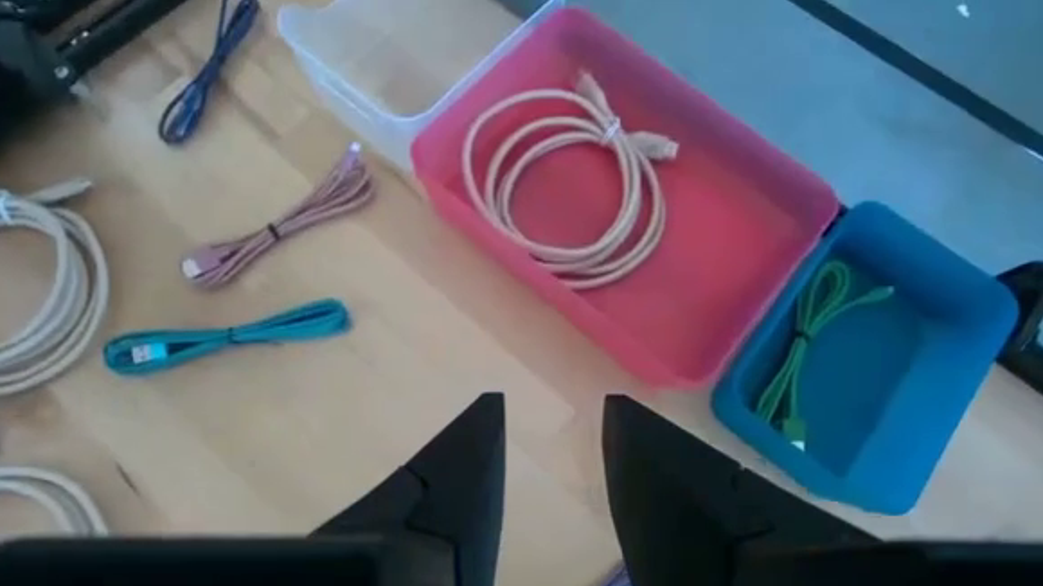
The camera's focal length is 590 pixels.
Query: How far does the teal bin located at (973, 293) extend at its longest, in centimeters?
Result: 19.2cm
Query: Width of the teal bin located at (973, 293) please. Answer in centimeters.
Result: 13.4cm
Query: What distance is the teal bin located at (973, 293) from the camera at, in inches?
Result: 16.0in
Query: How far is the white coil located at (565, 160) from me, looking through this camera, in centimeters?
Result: 47.7cm
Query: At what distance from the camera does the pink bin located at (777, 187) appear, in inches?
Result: 17.3in
